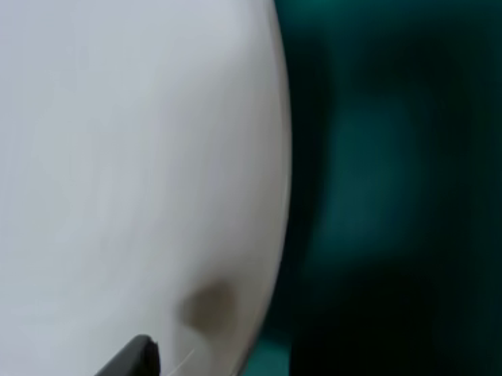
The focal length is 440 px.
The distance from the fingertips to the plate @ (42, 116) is 7.8 cm.
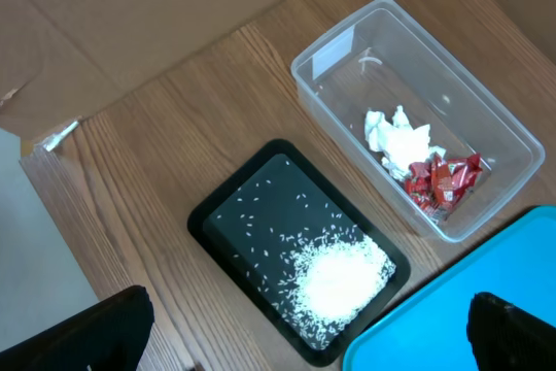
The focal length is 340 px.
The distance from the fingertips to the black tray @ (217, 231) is 41.4 cm.
